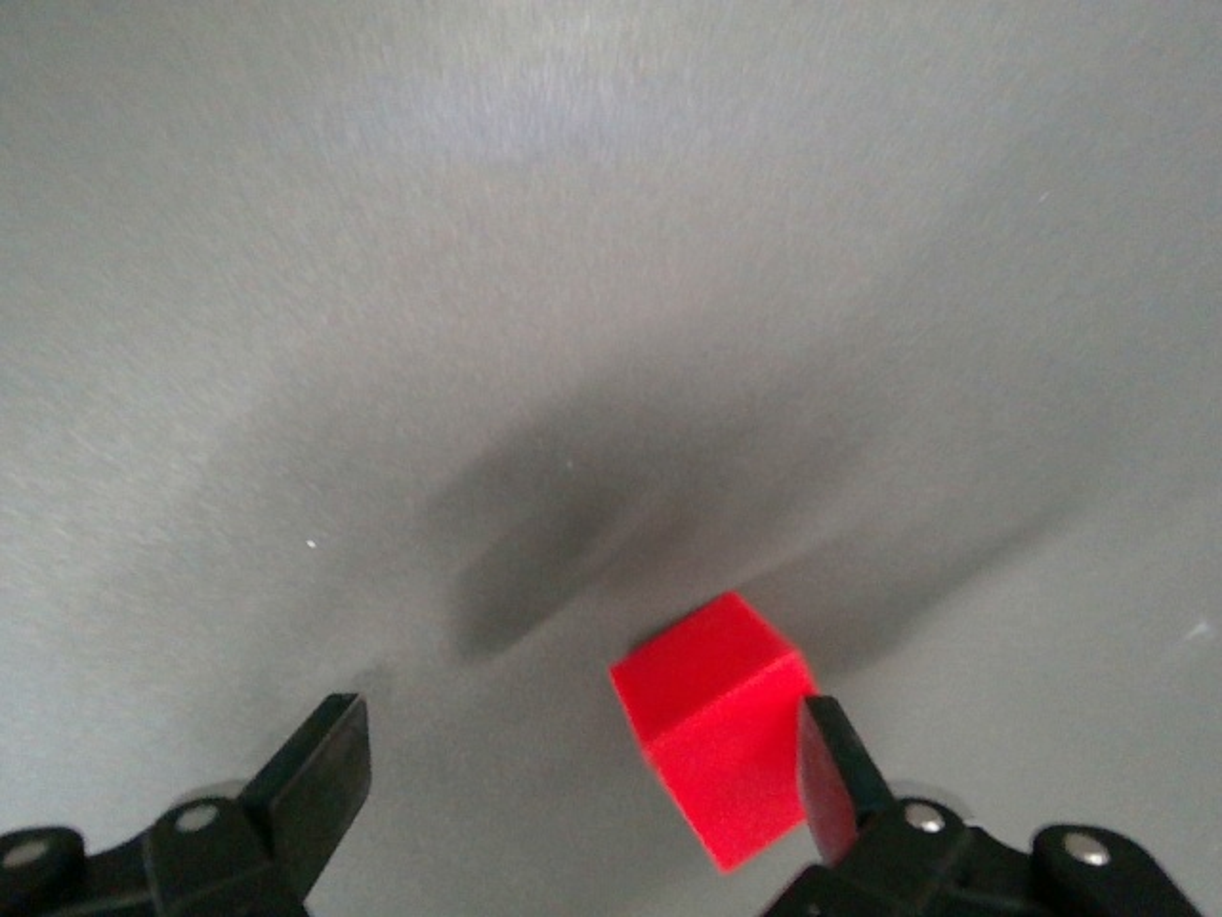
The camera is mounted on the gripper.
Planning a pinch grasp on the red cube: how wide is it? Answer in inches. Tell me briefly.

Best guess: 1.4 in.

